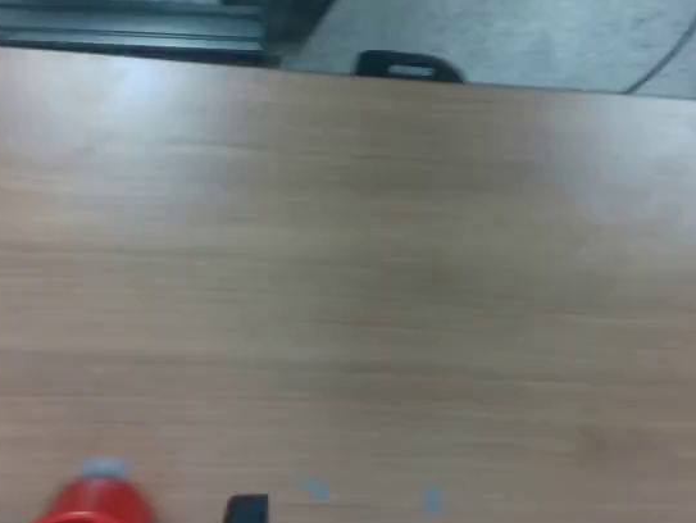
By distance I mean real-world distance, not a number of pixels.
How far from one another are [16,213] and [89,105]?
0.299 ft

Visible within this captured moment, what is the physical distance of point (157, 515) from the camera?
1.953 ft

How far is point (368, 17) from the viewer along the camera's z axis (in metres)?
1.29

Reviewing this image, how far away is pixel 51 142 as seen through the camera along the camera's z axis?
0.54 m

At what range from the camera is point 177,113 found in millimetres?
548

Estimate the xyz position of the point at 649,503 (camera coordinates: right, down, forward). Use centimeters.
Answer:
(24.2, 19.5, 64.9)

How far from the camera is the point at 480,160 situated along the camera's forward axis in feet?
1.91

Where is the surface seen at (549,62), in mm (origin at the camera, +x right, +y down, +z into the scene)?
(342, -340, 1347)

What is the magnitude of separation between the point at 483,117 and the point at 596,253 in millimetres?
137

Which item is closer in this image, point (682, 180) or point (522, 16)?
point (682, 180)

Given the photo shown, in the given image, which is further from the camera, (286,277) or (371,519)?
(371,519)

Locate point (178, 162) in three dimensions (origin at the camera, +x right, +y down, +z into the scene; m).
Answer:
(-0.120, -0.071, 0.554)

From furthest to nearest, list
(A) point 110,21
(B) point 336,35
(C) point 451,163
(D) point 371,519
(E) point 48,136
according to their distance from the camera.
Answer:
(B) point 336,35 → (A) point 110,21 → (D) point 371,519 → (C) point 451,163 → (E) point 48,136

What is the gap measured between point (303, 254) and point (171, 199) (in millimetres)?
103

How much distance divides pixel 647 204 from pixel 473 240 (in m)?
0.14

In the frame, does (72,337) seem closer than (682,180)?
Yes

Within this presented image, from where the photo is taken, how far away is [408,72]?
0.90 metres

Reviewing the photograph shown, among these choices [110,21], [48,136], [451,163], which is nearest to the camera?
[48,136]

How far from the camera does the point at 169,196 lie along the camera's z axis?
1.827 feet

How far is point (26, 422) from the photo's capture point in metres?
0.57

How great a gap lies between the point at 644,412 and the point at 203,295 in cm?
35.8

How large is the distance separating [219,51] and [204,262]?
0.60 metres

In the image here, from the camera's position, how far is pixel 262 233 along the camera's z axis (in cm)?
57.0
